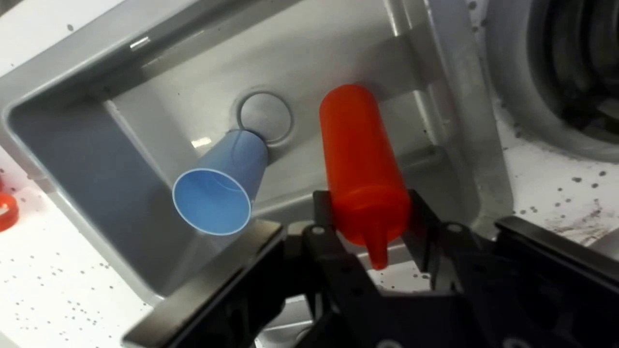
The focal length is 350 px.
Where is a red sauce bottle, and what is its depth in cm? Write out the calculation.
Pixel: (355, 140)
Edges: (328, 183), (399, 171)
Span in pixels = sqrt((399 - 328)^2 + (183 - 171)^2) = 72 px
True span: about 3.3 cm
Distance = focal length * true span / span in pixels = 350 * 3.3 / 72 = 16.0 cm
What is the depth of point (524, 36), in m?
0.137
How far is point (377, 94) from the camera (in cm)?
23.4
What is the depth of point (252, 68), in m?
0.239
